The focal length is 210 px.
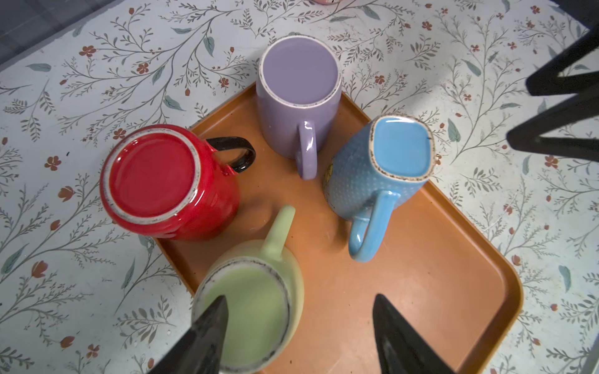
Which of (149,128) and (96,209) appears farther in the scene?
(96,209)

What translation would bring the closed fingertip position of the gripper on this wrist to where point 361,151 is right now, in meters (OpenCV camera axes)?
(0.047, -0.076, 0.064)

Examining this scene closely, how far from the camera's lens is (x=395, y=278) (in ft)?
0.754

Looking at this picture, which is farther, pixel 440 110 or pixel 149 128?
pixel 440 110

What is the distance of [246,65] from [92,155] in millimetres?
212

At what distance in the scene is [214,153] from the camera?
0.177 meters

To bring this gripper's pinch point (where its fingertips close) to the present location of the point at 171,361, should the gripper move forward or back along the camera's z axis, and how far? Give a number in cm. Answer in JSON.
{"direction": "back", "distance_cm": 3.3}

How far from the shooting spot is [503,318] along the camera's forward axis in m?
0.222

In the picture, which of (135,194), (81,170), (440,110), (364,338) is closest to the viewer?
(135,194)

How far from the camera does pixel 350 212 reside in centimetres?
20.9

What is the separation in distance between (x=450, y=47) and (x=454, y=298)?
0.329 meters

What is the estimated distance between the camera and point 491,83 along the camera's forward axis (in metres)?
0.306

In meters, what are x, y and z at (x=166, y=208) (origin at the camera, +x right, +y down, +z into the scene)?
(-0.096, 0.014, 0.151)

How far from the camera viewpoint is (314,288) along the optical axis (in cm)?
22.3

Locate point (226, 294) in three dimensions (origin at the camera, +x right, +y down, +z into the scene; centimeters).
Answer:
(-4.3, 5.9, 12.3)

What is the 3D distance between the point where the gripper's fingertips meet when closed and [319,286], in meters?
0.140

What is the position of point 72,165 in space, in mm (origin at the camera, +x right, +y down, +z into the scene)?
(-261, -23, 240)

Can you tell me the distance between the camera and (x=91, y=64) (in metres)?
0.272

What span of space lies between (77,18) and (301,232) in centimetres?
43.7

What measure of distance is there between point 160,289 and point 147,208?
0.113 metres

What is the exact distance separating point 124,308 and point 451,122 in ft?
1.433

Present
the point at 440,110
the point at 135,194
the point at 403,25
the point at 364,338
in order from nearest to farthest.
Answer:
the point at 135,194, the point at 364,338, the point at 440,110, the point at 403,25

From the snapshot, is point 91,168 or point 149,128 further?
point 91,168

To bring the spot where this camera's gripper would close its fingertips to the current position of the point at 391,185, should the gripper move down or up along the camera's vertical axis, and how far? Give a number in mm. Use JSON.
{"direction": "up", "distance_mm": 52}

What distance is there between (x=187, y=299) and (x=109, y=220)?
0.119 m

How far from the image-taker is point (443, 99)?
294 mm

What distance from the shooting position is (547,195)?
26.9 centimetres
